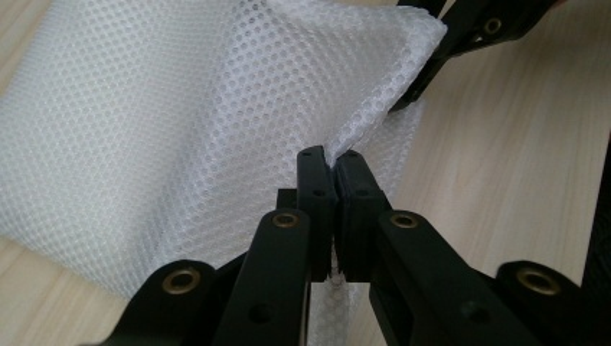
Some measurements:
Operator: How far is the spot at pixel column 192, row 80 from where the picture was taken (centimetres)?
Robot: around 14.5 cm
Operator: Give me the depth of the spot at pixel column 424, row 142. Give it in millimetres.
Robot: around 171 mm
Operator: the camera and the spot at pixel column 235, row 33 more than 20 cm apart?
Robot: nope
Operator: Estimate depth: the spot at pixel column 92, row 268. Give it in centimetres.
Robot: around 14.7 cm
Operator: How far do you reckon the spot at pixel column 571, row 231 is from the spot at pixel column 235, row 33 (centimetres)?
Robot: around 18.4 cm
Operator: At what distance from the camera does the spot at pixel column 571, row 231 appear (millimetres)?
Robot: around 154 mm
